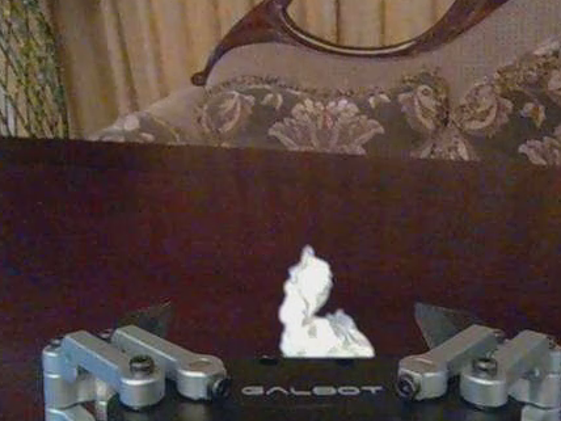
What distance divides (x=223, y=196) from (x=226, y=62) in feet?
4.524

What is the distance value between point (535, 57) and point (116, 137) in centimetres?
107.6

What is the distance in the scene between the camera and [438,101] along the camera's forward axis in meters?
1.388

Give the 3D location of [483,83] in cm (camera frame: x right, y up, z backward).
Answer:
(51.1, 32.2, -129.0)

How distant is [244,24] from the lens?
5.492 ft

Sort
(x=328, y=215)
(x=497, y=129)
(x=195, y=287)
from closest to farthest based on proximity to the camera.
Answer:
(x=195, y=287), (x=328, y=215), (x=497, y=129)

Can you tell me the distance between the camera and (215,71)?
1.725 meters

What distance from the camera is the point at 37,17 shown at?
1.851 metres

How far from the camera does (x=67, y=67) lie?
8.447 ft

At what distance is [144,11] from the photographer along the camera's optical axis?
2305 millimetres

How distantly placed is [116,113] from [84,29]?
429 millimetres

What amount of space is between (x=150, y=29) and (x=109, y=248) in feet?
7.303

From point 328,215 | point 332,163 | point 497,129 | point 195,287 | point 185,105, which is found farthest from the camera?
point 185,105

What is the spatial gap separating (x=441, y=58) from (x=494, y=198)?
4.022 ft

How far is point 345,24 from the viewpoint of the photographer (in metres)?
2.097

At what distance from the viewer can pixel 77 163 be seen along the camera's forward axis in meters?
0.522

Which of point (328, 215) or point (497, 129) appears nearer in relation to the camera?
point (328, 215)

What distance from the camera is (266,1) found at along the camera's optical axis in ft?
5.334

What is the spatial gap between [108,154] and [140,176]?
3.68 inches

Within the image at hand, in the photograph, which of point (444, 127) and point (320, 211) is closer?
point (320, 211)

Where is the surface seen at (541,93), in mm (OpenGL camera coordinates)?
(625, 280, -1223)

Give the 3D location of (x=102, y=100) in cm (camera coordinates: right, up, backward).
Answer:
(-91.3, 56.8, -259.3)

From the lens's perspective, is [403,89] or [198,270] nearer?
[198,270]
